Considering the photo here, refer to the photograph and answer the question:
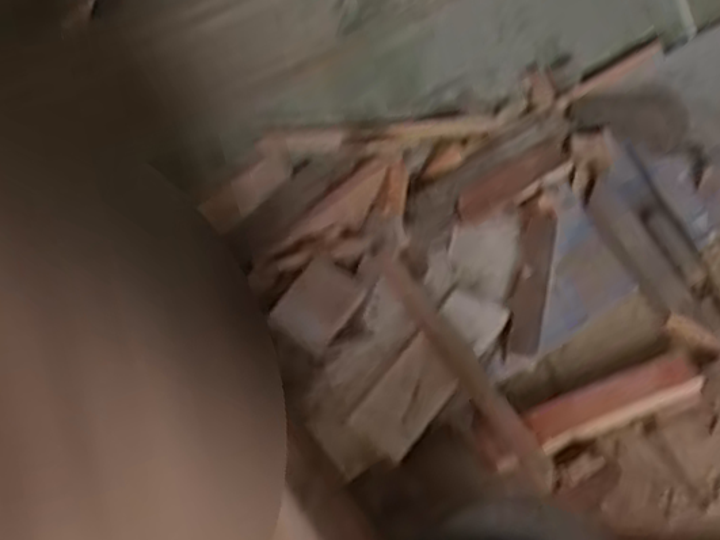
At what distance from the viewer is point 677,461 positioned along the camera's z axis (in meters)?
0.76

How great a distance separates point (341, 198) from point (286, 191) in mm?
56

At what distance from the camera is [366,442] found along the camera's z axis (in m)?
0.78

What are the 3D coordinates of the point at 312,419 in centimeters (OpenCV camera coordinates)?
(-4.1, 12.9, 79.6)

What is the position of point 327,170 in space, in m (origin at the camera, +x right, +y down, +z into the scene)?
(-0.032, -0.099, 0.916)

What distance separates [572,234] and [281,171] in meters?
0.29

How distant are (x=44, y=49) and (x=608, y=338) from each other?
663mm

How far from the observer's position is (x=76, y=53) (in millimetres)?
922

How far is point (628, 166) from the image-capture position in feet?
3.15

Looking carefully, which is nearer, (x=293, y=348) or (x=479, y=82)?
(x=293, y=348)

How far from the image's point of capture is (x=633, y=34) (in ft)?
3.56

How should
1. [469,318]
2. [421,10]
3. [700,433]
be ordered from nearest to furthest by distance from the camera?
[700,433], [469,318], [421,10]

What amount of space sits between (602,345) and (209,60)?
457 millimetres

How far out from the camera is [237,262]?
0.88 meters

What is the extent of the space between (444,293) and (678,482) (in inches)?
10.32

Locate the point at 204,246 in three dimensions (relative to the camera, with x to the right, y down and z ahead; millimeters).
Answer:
(-151, -23, 893)

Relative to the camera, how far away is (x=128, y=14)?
82.8 centimetres

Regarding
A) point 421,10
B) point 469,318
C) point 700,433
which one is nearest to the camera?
point 700,433

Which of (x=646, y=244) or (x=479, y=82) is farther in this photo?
(x=479, y=82)

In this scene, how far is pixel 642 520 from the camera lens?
73.1cm

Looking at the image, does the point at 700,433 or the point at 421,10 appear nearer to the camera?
the point at 700,433

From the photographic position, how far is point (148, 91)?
3.114 feet

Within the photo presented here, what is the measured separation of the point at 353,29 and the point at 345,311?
0.30 metres
